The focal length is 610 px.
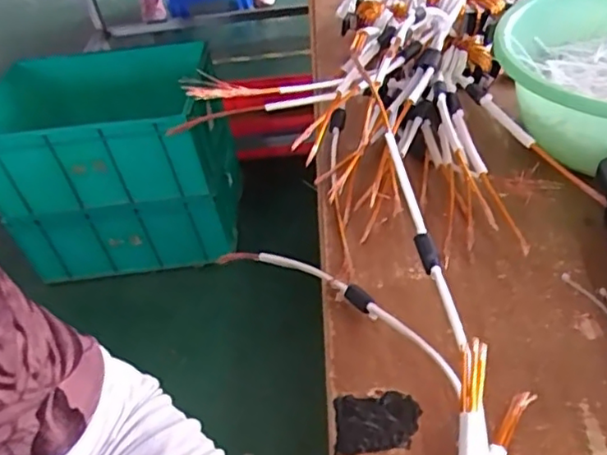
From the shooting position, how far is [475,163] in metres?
0.586

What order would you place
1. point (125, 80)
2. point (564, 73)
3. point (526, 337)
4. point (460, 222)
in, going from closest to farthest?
point (526, 337) → point (460, 222) → point (564, 73) → point (125, 80)

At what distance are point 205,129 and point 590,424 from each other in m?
1.284

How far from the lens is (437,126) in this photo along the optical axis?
682mm

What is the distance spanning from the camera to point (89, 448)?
1.130 ft

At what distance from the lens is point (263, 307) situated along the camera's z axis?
61.20 inches

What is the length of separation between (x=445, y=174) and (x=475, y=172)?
4.6cm

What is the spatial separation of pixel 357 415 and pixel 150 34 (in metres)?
2.607

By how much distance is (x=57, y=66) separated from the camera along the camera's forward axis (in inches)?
67.74

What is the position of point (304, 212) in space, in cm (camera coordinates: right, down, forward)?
(0.7, -4.8, 193.1)

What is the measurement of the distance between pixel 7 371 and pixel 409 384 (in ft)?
0.916

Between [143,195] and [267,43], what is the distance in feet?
5.100

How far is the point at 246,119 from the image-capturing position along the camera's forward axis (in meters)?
1.924

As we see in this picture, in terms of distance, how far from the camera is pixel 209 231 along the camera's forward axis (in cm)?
157.2

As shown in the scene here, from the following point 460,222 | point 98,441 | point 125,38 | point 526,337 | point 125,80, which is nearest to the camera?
point 98,441

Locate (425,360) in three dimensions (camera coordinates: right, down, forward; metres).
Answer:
(0.098, 0.108, 0.480)

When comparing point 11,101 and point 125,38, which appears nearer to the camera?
point 11,101

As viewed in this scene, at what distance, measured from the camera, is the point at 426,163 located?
665mm

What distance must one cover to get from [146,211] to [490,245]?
3.720 feet

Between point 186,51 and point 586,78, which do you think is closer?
point 586,78

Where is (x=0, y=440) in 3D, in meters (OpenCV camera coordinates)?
(-0.140, 0.100, 0.305)

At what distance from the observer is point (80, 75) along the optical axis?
172.1cm

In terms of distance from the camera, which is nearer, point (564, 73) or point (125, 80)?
point (564, 73)
